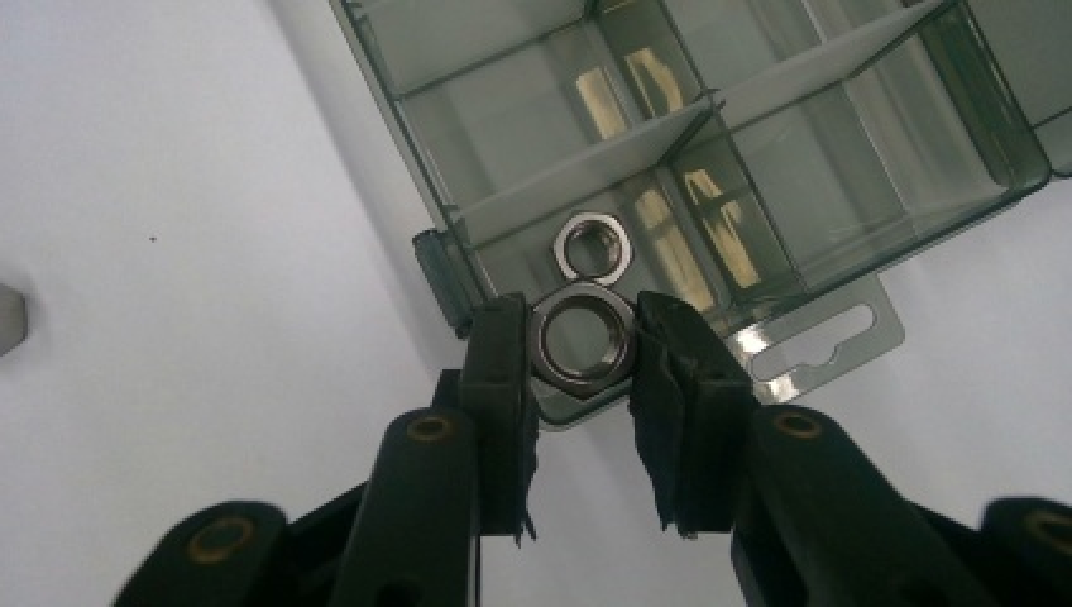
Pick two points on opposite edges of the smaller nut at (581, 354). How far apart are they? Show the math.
Real size: about 2.0 cm
Endpoints: (581, 282), (581, 398)
Apparent size = 398 - 282 = 116 px
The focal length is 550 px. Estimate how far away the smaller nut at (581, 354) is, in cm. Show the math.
Distance = focal length * real size / apparent size = 550 * 2.0 / 116 = 9.5 cm
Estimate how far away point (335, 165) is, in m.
0.15
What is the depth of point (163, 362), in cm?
14.8
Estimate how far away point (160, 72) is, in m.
0.15
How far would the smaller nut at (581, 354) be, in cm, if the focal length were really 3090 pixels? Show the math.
Distance = focal length * real size / apparent size = 3090 * 2.0 / 116 = 53.3 cm
